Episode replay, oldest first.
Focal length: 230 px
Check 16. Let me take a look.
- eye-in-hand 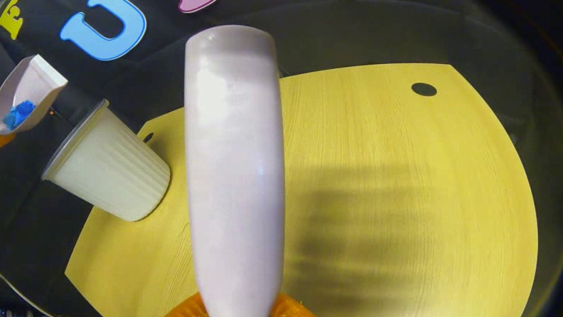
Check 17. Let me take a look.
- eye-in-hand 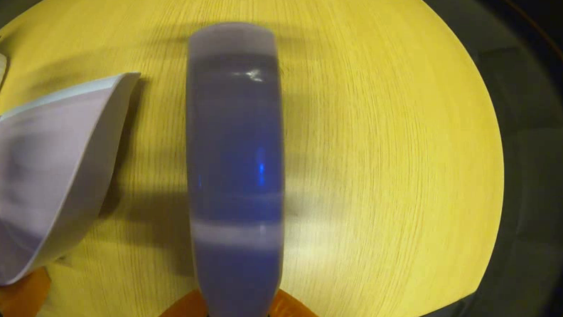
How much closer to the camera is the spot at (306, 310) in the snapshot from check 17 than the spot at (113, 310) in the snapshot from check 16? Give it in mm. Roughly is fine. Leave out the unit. 161
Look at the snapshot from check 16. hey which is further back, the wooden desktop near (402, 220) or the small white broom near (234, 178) wooden desktop
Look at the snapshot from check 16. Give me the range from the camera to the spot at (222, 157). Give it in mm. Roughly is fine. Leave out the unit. 84
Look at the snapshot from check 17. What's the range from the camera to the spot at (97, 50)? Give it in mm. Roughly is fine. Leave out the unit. 148
